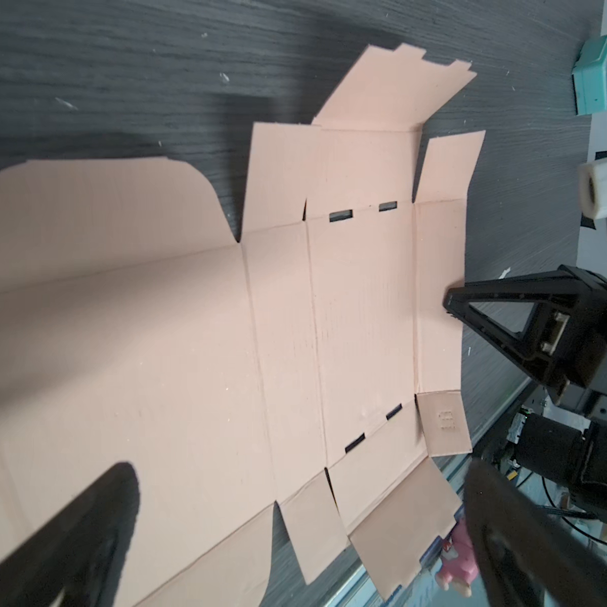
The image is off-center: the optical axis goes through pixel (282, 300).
In the camera frame (x right, y up, z backward), what are the coordinates of the tan cardboard blank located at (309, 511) if the origin is placed at the point where the gripper's fingertips meet? Use millimeters.
Answer: (9, -79, -120)
